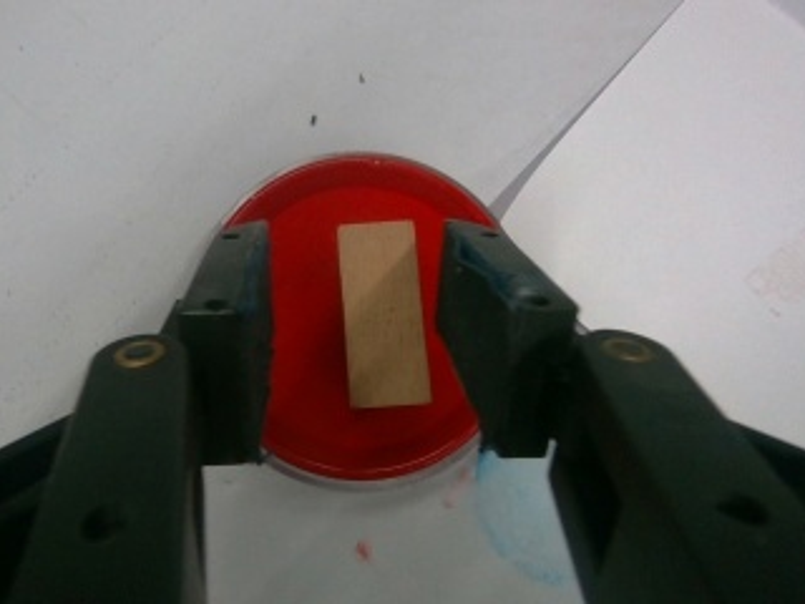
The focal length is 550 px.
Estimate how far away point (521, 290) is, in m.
0.082
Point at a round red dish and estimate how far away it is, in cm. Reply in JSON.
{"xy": [343, 444], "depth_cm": 12.4}
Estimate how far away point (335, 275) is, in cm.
13.0
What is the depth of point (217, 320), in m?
0.077
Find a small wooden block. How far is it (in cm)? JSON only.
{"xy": [376, 245], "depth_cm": 10.9}
